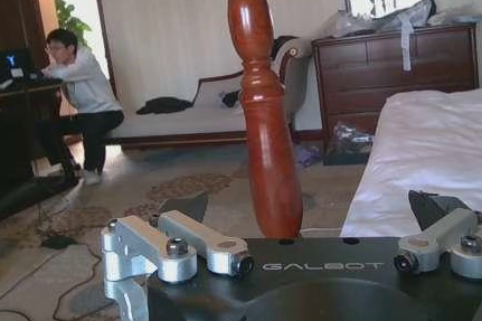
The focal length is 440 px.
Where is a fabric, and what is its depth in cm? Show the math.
Position in the image: (88, 92)
Edges: (67, 98), (104, 75)
Apparent size = √((104 - 67)² + (98 - 75)²) = 44 px
Actual size ≈ 33.0 cm
Depth = focal length × actual size / apparent size = 440 × 33.0 / 44 = 330.0 cm
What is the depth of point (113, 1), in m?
4.34
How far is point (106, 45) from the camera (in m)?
4.43
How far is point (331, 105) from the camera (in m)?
3.43
